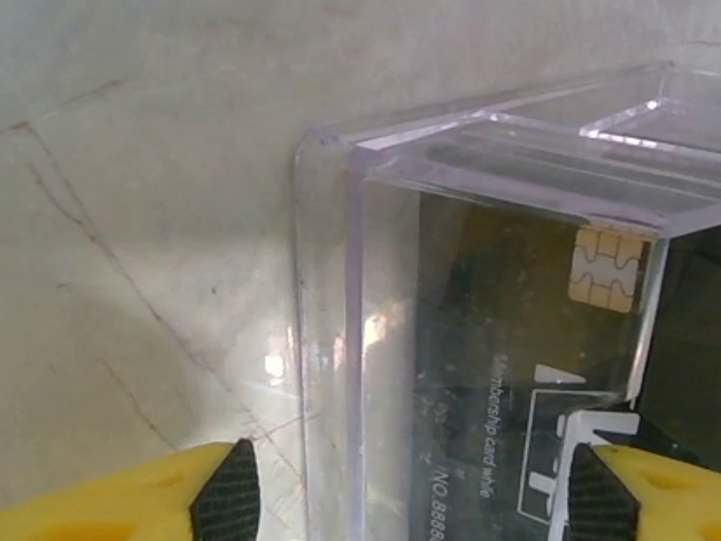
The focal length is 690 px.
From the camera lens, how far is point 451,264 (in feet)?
0.35

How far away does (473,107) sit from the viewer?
11.2 cm

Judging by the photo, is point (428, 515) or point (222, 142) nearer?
point (222, 142)

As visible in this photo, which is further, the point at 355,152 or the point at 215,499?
the point at 355,152

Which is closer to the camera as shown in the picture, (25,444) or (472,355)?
(25,444)

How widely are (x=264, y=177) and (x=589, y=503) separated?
0.193 feet

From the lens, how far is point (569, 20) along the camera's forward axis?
11.8 cm

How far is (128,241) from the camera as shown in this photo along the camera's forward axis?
0.09 m

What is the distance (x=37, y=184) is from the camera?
76 mm

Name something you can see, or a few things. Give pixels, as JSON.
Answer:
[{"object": "clear box", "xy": [384, 376]}]

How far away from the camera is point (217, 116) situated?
85 millimetres

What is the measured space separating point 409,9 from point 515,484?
76 millimetres

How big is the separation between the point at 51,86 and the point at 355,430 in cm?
7.6

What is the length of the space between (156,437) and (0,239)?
0.04 meters

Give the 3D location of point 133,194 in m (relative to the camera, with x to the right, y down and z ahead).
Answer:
(-0.027, -0.009, 0.083)

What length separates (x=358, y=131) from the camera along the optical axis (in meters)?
0.10

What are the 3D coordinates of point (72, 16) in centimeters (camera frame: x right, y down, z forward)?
(-3.0, -2.6, 7.1)

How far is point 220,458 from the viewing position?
0.278 ft
